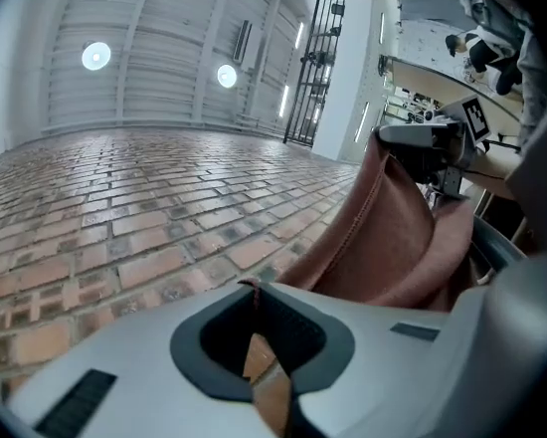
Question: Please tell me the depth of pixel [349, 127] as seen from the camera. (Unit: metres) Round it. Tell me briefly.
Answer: Depth: 2.8 m.

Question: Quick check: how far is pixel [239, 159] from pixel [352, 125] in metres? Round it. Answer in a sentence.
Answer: It comes to 3.4 m.

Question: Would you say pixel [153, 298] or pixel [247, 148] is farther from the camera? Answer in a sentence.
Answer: Pixel [247, 148] is further away.

